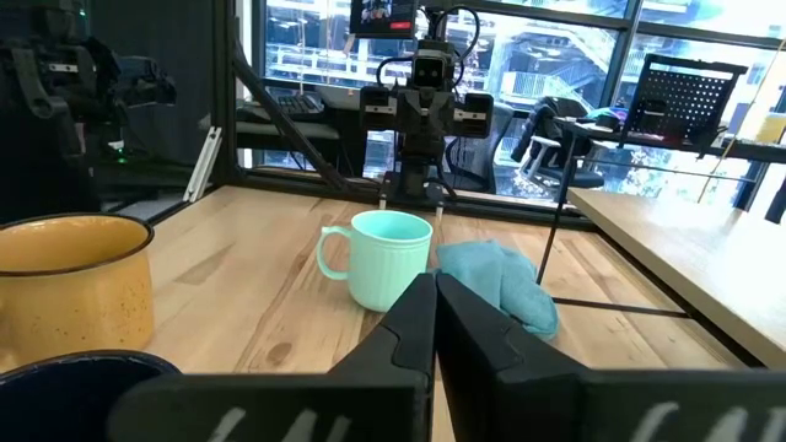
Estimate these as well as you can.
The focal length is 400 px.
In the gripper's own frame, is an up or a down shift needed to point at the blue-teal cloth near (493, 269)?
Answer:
down
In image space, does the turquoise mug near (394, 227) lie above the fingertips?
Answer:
Yes
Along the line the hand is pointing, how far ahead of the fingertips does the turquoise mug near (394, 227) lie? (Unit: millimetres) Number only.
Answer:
328
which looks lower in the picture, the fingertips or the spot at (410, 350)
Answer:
The spot at (410, 350)
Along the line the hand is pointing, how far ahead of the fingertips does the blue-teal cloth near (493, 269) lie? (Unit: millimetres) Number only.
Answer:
308
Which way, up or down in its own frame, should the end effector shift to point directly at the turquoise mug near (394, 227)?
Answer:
down
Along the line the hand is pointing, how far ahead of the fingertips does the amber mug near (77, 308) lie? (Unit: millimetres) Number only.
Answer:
137
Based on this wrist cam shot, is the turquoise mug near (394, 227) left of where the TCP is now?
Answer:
Yes
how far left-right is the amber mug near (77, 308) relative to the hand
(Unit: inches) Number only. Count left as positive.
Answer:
9.2
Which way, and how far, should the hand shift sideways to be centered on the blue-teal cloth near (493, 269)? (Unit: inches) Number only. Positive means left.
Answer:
-3.6
